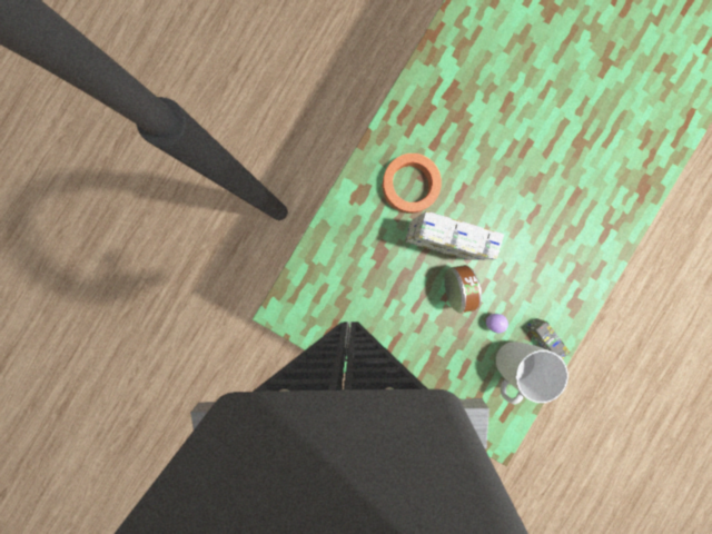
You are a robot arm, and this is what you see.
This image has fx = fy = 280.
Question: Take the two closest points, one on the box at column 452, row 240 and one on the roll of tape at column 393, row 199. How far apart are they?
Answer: 14 millimeters.

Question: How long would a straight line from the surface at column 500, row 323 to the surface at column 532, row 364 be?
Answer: 127 millimeters.

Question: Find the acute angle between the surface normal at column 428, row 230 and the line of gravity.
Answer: 0 degrees.

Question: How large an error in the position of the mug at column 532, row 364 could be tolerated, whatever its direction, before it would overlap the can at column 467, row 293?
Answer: 108 millimeters.

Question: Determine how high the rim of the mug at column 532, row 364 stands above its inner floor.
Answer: 74 millimeters.

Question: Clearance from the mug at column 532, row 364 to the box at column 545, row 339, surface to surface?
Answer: 17 millimeters.

